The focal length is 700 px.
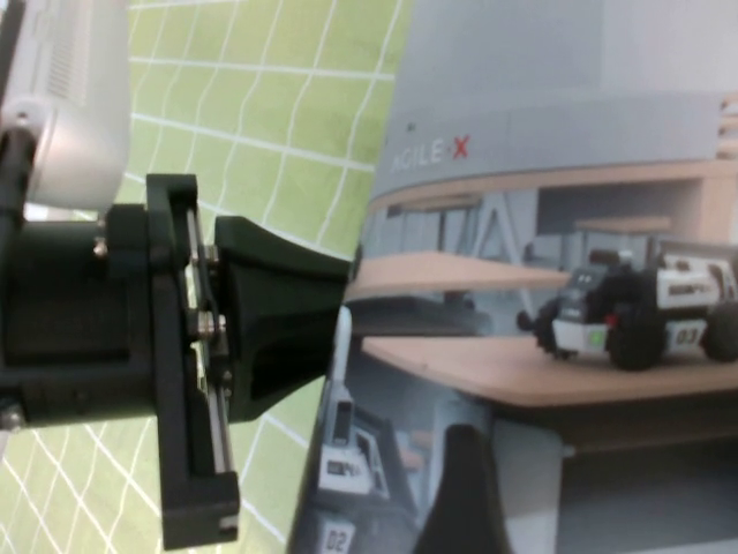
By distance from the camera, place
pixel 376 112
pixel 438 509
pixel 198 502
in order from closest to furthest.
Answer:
pixel 438 509, pixel 198 502, pixel 376 112

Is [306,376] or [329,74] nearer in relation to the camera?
[306,376]

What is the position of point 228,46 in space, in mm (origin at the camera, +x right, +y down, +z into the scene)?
(-81, -145, 415)

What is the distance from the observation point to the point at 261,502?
315 millimetres

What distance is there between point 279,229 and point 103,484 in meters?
0.206

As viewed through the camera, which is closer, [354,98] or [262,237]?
[262,237]

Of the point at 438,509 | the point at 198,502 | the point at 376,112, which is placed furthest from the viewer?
the point at 376,112

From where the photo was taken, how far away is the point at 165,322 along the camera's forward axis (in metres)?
0.194

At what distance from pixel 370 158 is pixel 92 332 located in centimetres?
15.5

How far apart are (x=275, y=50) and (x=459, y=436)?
316 millimetres

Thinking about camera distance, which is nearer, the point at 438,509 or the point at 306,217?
the point at 438,509

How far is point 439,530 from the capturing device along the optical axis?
8.5 cm

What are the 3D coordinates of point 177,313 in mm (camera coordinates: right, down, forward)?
(-53, 6, 196)

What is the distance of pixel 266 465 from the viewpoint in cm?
31.7

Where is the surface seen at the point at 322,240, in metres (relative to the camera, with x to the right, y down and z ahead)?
(-0.020, -0.024, 0.320)

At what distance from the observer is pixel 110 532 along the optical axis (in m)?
0.412

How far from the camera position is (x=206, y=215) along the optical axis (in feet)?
1.311

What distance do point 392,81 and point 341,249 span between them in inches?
3.01

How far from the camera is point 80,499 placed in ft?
1.470

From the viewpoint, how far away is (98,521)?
425mm

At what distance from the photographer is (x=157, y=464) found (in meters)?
0.387

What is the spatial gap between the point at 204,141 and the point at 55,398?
256 mm

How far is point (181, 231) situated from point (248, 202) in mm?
140
